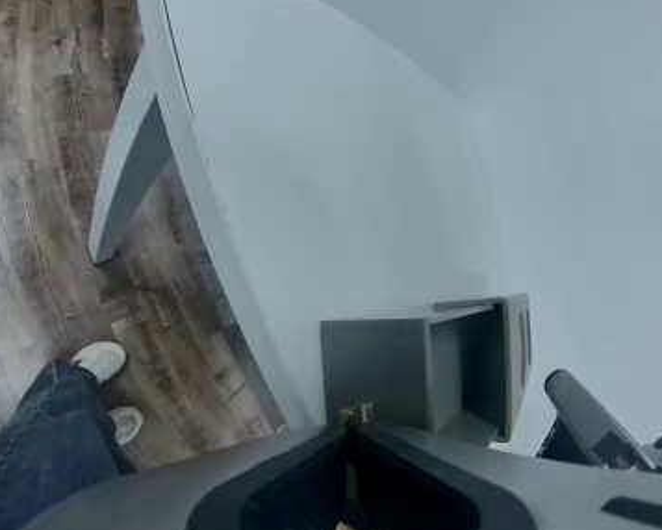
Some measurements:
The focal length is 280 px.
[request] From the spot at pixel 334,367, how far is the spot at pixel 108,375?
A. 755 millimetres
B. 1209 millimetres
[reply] A
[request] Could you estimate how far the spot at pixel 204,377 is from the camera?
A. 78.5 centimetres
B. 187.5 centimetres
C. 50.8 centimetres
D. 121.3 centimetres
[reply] A
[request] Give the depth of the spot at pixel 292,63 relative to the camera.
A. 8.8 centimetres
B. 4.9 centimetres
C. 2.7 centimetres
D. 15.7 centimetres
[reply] D
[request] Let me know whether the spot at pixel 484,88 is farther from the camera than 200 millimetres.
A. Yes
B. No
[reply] A
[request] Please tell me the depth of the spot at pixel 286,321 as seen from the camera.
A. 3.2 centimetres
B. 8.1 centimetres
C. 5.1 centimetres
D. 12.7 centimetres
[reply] D
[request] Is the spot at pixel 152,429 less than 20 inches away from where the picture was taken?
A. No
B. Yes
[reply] A
